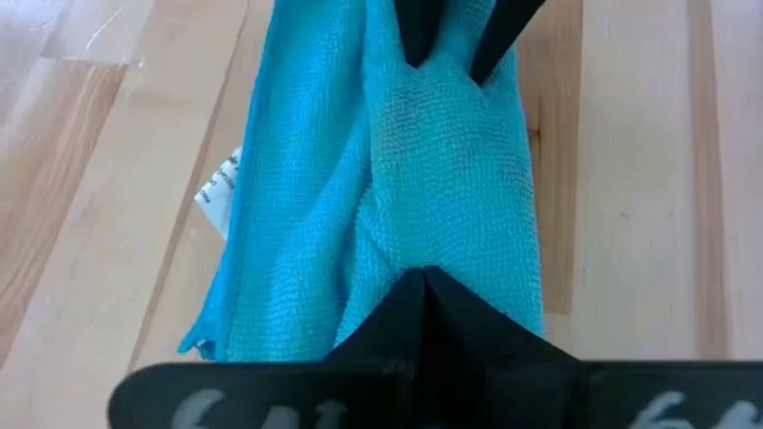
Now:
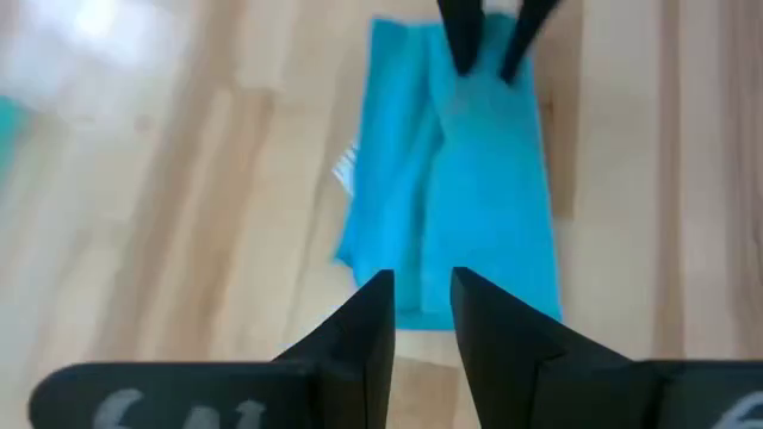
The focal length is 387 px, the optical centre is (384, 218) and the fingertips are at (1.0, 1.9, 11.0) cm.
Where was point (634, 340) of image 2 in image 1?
out of view
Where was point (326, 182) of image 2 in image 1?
[187, 220]
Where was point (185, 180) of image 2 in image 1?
out of view
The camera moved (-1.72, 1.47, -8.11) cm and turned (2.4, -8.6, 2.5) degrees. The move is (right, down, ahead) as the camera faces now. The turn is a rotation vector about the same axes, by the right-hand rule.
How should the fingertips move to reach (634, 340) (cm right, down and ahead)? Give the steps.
Match in image 1: out of view, so can't triangulate
Depth by eye ~ 16.7 cm
Right of the camera = (x - centre x) * depth / focal length = (634 - 384) * 16.7 / 387 = 10.8 cm
Down from the camera = (y - centre y) * depth / focal length = (340 - 218) * 16.7 / 387 = 5.3 cm
From the fingertips = (right, down, depth) - fingertips = (10.8, 5.3, 16.7) - (1.0, 1.9, 11.0) = (9.8, 3.4, 5.7) cm
If I closed now, would that point be between the fingertips? no
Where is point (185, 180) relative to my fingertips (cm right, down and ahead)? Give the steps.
Match in image 1: out of view, so can't triangulate
Depth by eye ~ 25.0 cm
Right of the camera ~ -13.0 cm
Down from the camera ~ -2.5 cm
From the fingertips = (right, down, depth) - fingertips = (-13.0, -2.5, 25.0) - (1.0, 1.9, 11.0) = (-14.0, -4.4, 14.0) cm
If I closed now, would that point be between the fingertips? no
